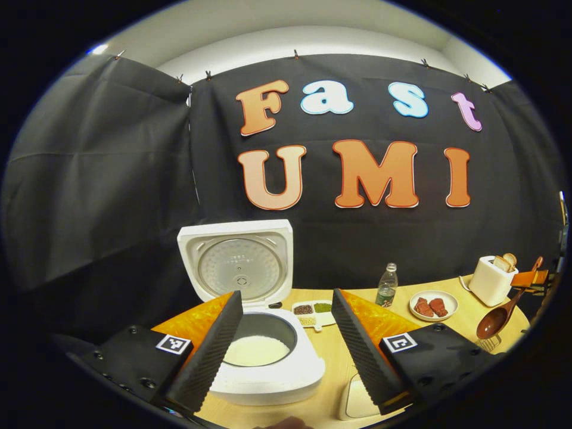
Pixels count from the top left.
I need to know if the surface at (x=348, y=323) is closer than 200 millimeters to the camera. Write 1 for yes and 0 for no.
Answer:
1
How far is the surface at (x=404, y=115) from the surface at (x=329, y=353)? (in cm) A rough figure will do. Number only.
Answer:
105
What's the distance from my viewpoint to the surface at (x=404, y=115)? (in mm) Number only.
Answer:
616
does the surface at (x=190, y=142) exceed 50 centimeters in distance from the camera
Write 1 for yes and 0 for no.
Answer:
1
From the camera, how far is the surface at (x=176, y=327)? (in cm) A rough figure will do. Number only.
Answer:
8
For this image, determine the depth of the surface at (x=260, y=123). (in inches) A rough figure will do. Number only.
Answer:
33
